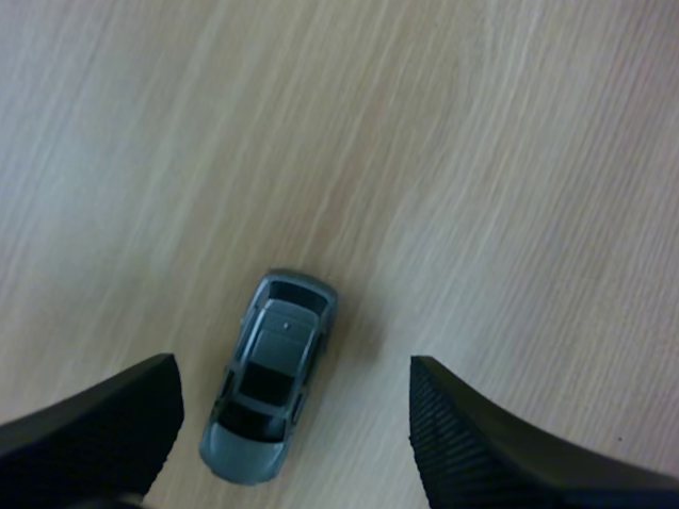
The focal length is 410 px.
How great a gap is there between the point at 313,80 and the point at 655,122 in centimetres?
12.5

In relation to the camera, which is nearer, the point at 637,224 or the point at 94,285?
the point at 94,285

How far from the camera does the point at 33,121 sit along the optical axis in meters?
0.12

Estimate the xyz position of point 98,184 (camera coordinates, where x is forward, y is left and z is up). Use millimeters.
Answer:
(127, 74, 22)

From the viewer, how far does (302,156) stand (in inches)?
5.30

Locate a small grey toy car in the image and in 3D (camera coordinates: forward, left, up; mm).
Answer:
(267, 374), at (120, 21, -35)

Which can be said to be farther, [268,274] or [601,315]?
[601,315]

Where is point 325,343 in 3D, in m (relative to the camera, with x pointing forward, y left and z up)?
(0.130, 0.004, -0.028)

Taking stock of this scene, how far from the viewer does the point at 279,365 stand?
121 millimetres

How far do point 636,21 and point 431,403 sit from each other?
15.2cm

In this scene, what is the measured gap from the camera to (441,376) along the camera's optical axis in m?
0.10

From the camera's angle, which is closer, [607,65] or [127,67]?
[127,67]

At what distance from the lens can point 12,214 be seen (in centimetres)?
12.5

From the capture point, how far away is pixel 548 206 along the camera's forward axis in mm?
147

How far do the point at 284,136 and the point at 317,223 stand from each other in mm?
30

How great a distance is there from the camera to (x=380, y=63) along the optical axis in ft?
0.44

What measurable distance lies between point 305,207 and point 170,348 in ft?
0.21

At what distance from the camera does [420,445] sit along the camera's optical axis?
0.10m
